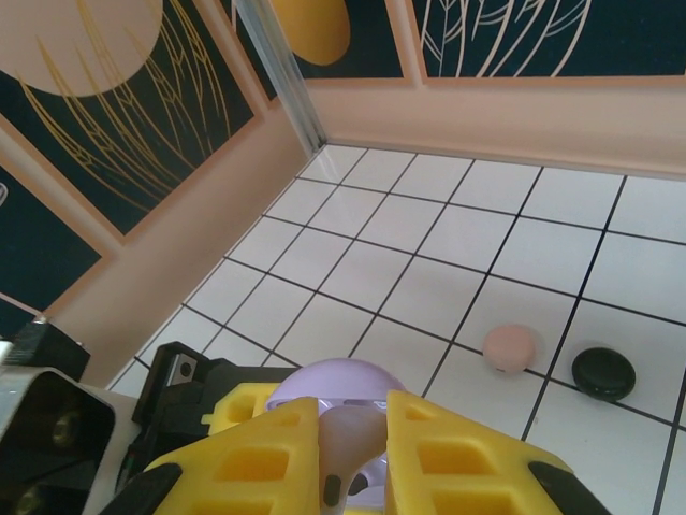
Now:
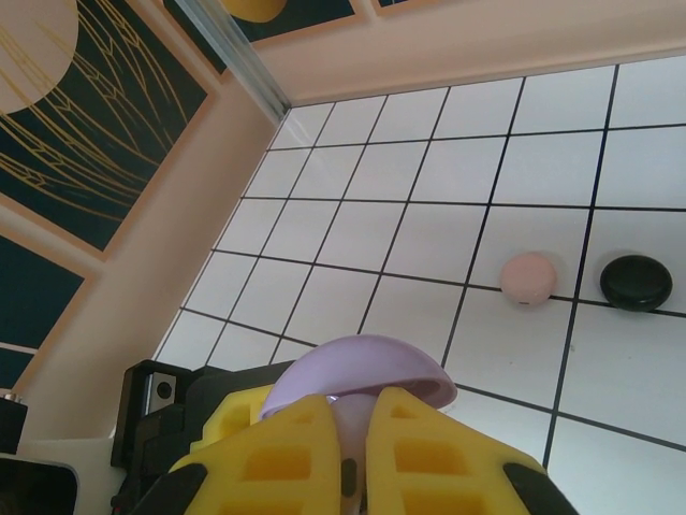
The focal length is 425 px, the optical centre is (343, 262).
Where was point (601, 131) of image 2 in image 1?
[600, 231]
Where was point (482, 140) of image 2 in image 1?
[493, 214]
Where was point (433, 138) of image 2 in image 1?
[449, 202]
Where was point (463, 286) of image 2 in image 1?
[449, 342]
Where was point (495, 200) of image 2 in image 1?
[494, 271]
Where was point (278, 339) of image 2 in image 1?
[268, 353]
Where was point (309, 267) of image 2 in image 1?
[311, 293]
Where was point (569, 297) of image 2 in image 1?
[542, 373]
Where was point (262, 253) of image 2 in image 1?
[270, 270]
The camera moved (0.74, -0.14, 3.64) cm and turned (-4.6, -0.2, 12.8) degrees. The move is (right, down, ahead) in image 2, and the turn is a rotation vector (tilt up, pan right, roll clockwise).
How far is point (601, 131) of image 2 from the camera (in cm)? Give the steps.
In image 1: (600, 231)
Lens distortion: small
Without the rotation = (600, 231) rotated by (4.6, 0.2, -12.8) degrees = (588, 139)
Parallax in x = 588 − 601 = -13 px
Pixels from centre = 588 − 343 = 245 px
Depth = (focal length × move right − pixels from centre × move ahead) / parallax = (425 × 0.74 − 245 × 3.64) / (-13) = (314.5 − 891.8) / (-13) = -577.3 / (-13) = 44.4 cm
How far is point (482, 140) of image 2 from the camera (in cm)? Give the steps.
In image 1: (493, 214)
Lens distortion: small
Without the rotation = (493, 214) rotated by (4.6, 0.2, -12.8) degrees = (479, 146)
Parallax in y = 146 − 140 = 6 px, too small to triangulate
Estimated depth ≈ 51.7 cm
